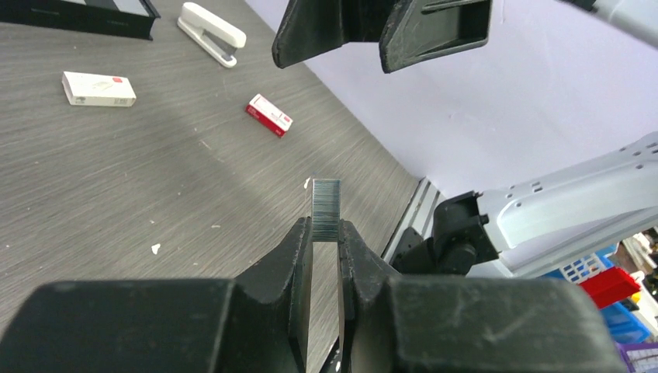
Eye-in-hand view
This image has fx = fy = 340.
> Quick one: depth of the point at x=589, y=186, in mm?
340 millimeters
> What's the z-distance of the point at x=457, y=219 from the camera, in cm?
41.2 centimeters
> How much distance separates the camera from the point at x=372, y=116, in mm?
730 millimeters
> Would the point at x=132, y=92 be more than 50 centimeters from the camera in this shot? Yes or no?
no
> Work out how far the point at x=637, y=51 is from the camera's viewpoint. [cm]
52.2 centimeters
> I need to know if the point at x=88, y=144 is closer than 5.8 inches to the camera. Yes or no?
no
